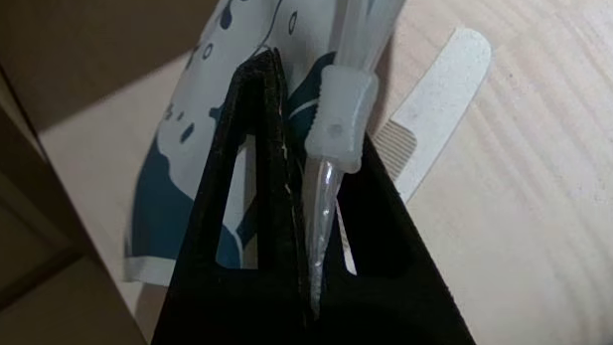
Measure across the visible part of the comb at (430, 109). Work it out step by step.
Physical span ≈ 2.5 cm
Edges: (409, 95), (456, 126)
Span in the image = sqrt((456 - 409)^2 + (126 - 95)^2) = 56 px
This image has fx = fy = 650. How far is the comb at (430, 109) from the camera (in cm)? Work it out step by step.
Distance = focal length * physical span / span in the image = 650 * 2.5 / 56 = 29.0 cm
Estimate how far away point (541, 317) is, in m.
0.266
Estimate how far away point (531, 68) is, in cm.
30.9
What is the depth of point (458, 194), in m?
0.283
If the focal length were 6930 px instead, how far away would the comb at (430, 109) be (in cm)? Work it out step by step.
Distance = focal length * physical span / span in the image = 6930 * 2.5 / 56 = 309.4 cm
